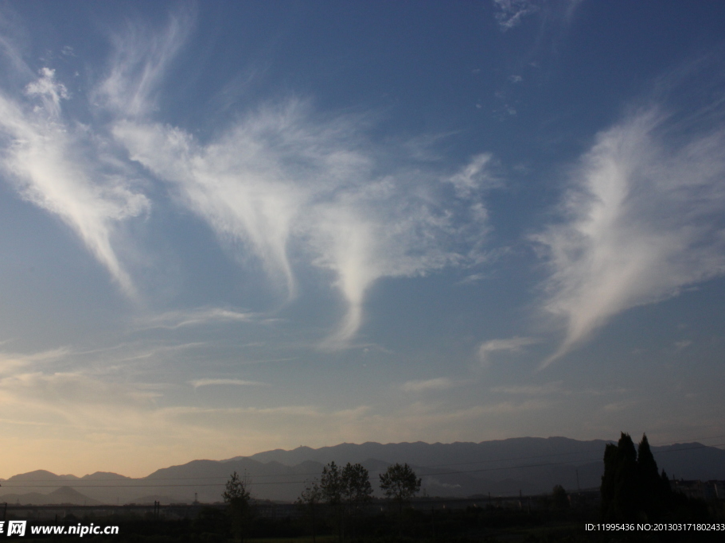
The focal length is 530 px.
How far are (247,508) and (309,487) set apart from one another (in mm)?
7167

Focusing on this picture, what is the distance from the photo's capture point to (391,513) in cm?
5536

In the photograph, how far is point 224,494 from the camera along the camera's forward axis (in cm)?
4855

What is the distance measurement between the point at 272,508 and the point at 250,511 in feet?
93.4

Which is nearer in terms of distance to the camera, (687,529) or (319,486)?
(687,529)

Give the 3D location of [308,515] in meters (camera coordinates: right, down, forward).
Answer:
(-5.42, 24.90, 52.54)

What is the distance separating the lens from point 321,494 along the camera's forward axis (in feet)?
170

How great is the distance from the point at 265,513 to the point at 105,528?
34.3 metres

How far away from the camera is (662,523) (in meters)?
24.8

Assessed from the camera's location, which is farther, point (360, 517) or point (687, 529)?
point (360, 517)

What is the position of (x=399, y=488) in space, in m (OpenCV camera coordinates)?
(3.81, 22.85, 54.18)

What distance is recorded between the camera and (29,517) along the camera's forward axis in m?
74.8

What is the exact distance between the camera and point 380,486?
54537mm

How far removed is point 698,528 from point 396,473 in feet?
114

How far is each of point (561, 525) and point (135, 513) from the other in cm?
5149

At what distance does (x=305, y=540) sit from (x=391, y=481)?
1028 cm

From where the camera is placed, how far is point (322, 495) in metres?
51.9

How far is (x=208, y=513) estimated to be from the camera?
209 ft

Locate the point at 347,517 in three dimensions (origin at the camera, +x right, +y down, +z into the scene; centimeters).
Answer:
(-151, 2469, 5180)

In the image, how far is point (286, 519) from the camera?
205ft
